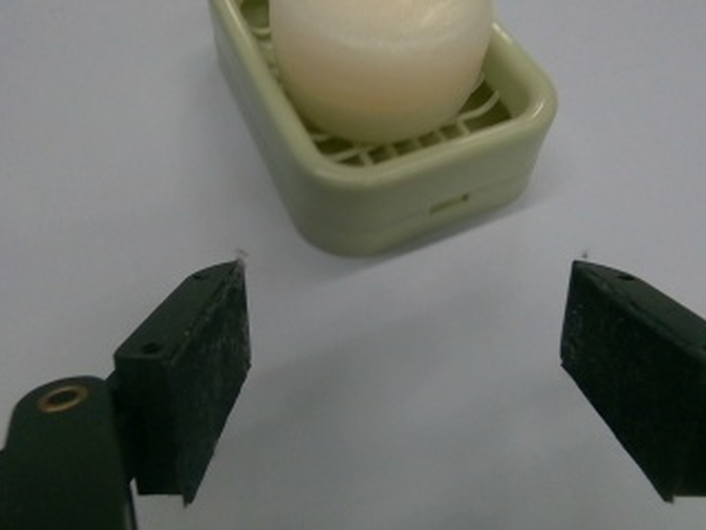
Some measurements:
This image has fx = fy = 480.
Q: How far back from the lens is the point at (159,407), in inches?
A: It's about 2.7 inches away.
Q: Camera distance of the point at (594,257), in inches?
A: Approximately 6.0 inches.
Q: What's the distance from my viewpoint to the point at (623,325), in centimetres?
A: Roughly 8.1 centimetres from the viewpoint.
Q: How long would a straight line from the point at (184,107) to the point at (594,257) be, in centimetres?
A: Around 15.5 centimetres.
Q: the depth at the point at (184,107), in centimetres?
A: 18.1 centimetres from the camera.
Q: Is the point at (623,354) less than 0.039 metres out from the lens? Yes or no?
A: no
